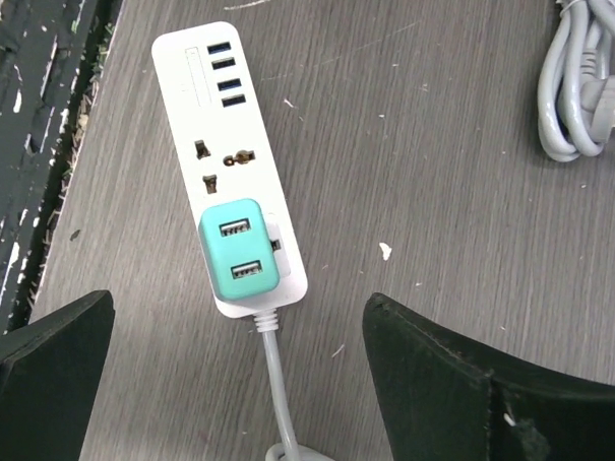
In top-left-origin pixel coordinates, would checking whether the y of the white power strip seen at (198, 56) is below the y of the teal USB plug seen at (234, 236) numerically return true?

Yes.

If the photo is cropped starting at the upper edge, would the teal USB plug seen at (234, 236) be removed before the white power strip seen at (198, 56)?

No.

